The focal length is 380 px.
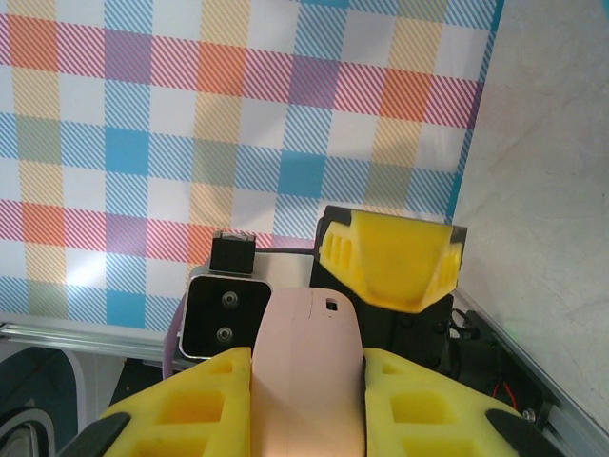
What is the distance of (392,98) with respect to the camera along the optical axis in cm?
70.8

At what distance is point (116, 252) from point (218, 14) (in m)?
0.515

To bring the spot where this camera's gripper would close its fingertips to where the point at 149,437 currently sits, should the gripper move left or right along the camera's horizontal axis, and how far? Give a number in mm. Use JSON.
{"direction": "left", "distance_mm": 25}

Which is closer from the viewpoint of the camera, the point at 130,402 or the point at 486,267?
the point at 130,402

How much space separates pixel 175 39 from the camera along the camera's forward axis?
681 millimetres

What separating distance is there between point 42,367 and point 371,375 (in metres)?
2.178

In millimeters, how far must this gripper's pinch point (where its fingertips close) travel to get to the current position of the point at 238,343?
98

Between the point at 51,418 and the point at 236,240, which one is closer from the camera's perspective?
the point at 236,240

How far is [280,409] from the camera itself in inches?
2.80

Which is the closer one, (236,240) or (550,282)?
(236,240)

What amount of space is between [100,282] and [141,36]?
1.667ft

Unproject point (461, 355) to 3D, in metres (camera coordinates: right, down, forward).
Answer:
(0.209, 0.163, 0.483)

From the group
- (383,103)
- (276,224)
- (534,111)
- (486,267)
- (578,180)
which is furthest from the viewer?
(276,224)

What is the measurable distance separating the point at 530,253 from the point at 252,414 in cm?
49.2

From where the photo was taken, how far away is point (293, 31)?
67.8 centimetres

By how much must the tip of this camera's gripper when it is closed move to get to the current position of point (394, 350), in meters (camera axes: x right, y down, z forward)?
(0.044, 0.023, 0.086)

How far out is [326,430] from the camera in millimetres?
69

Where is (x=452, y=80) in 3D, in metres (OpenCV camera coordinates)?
(0.287, -0.281, 0.699)

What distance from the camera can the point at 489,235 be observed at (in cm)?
56.5

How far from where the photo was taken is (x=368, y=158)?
737 millimetres

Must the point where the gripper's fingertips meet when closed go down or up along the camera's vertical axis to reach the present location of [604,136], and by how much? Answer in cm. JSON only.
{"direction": "up", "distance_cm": 12.9}

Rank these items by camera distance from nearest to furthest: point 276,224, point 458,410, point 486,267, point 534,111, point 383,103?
point 458,410
point 534,111
point 486,267
point 383,103
point 276,224

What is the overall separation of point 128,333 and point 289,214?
1.512 feet

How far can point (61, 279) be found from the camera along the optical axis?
81.3cm

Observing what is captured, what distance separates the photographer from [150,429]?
5.9cm

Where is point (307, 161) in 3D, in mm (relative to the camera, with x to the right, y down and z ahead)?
(15, -135, 739)

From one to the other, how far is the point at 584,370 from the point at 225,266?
1.237ft
